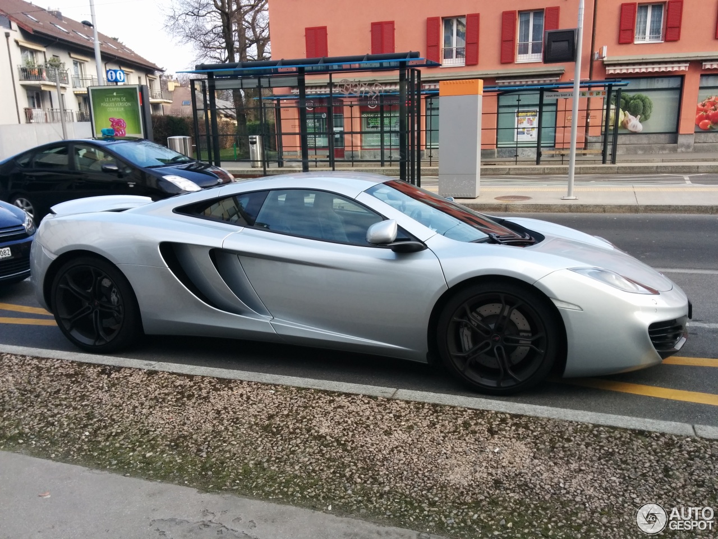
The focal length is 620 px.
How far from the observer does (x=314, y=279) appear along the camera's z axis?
3.92 metres

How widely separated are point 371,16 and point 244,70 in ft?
57.6

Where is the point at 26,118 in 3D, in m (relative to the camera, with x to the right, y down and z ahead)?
(-22.35, -10.13, 41.72)

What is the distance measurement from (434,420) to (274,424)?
84 cm

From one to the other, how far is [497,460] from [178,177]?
26.3 feet

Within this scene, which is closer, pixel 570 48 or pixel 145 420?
pixel 145 420

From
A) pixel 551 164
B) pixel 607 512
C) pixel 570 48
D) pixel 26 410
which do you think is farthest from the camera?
pixel 551 164

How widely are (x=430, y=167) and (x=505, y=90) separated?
16.3 ft

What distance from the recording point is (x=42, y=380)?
12.7 feet

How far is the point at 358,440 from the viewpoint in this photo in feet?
10.1

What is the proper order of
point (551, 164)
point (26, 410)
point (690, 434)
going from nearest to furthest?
point (690, 434)
point (26, 410)
point (551, 164)

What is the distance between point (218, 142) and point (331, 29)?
1732 centimetres

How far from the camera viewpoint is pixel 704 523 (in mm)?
2383

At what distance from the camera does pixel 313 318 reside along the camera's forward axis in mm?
3986

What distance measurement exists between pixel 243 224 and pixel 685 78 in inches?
1090

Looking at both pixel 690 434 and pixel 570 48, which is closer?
pixel 690 434

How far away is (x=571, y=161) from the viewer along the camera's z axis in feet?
41.5

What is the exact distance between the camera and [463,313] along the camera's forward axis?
3.63m

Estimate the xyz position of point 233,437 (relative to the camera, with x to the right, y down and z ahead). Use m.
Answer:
(-0.64, 0.85, 3.15)

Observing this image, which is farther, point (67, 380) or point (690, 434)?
point (67, 380)

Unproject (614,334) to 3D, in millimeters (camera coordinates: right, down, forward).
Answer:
(1423, 364, 3455)

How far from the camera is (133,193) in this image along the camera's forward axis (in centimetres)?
952

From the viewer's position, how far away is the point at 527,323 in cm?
355
